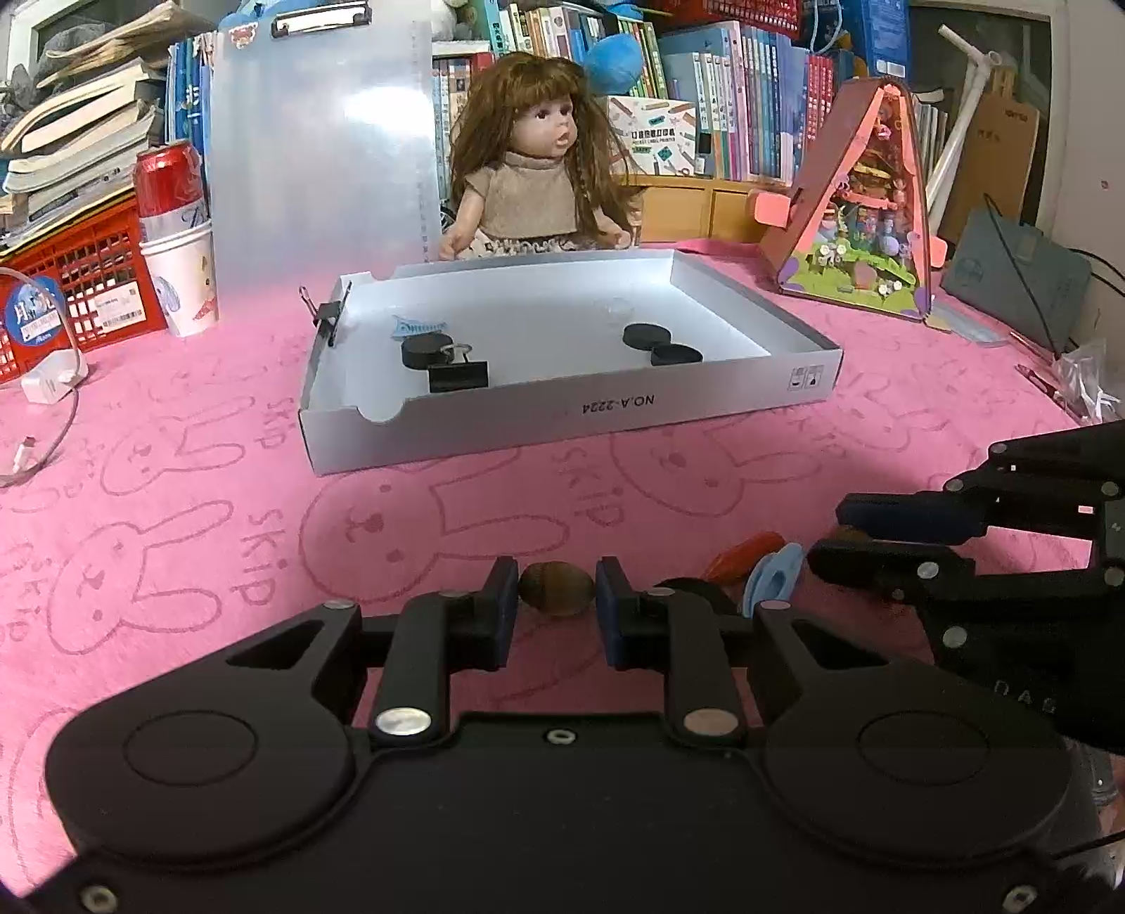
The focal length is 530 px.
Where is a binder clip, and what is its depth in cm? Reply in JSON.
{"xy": [458, 373], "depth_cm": 28.6}
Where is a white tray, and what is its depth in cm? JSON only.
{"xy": [563, 415], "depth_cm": 24.9}
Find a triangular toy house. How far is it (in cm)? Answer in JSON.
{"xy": [865, 211], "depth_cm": 43.0}
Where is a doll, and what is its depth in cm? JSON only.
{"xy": [542, 169], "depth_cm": 44.9}
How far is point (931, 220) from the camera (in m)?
0.616
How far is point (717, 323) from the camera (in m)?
0.399
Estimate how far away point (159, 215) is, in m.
0.324
